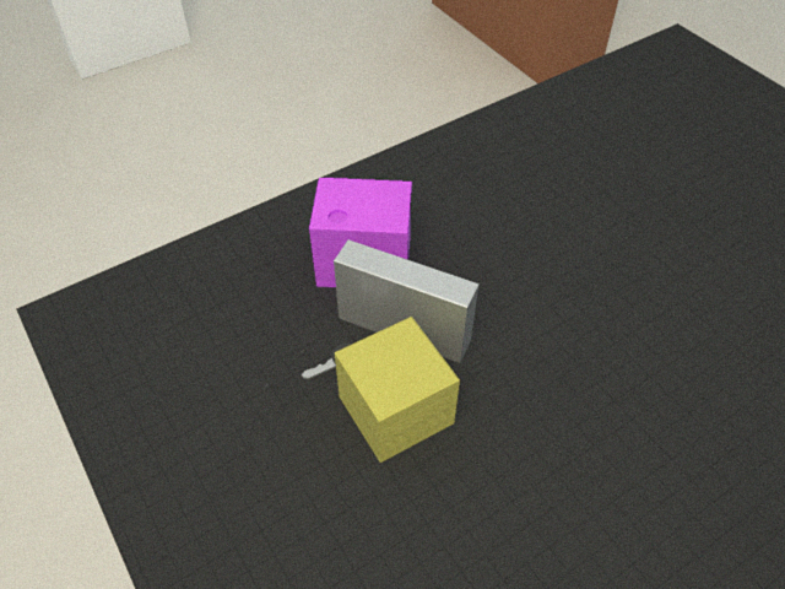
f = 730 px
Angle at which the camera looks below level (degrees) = 51 deg
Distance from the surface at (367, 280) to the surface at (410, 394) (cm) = 9.4 cm
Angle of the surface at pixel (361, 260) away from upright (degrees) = 90 deg
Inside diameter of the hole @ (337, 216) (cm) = 1.4 cm
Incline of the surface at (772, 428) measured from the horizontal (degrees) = 0 deg
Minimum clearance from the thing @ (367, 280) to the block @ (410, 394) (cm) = 1.4 cm
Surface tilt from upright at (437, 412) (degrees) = 0 deg
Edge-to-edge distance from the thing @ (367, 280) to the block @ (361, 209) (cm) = 1.0 cm
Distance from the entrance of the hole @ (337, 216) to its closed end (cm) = 0.3 cm
